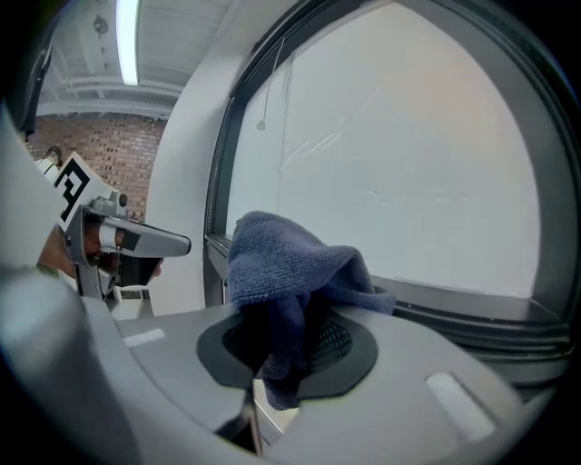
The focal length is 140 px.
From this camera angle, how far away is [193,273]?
59.0 centimetres

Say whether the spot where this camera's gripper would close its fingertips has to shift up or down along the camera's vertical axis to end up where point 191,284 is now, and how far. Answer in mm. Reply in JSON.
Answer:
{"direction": "down", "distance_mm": 239}

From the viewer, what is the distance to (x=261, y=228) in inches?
3.43

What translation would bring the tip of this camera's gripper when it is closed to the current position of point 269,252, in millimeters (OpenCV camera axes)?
(-4, -39, -28)

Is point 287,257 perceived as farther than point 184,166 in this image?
No

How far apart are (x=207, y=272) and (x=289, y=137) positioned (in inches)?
26.15

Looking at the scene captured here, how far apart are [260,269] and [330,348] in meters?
0.07

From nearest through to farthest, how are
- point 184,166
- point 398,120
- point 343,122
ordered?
point 398,120 < point 343,122 < point 184,166

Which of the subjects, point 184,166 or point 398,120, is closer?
point 398,120

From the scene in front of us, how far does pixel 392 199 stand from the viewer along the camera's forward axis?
0.417 ft

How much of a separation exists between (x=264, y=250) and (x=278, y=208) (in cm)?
21.3

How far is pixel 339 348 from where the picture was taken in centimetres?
6.1

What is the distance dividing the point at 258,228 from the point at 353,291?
77mm

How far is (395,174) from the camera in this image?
12.4 cm

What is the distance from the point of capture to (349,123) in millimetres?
165

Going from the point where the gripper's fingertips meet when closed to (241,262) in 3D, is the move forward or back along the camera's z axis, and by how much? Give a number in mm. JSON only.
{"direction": "back", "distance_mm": 26}

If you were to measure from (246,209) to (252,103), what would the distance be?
0.56 meters

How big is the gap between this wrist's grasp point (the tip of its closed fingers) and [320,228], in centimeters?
12.0

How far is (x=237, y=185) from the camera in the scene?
0.51 meters

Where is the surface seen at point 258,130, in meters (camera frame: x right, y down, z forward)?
(-0.106, -0.338, 0.414)

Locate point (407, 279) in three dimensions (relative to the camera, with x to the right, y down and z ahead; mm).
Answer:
(120, 53, 109)

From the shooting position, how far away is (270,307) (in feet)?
0.26

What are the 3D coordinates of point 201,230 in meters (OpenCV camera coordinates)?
(-0.427, 0.014, 0.603)

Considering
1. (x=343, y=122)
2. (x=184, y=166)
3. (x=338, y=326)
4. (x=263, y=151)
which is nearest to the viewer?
(x=338, y=326)

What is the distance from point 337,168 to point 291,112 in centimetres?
22.4

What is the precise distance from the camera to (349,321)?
2.39 inches

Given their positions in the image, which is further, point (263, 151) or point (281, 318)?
point (263, 151)
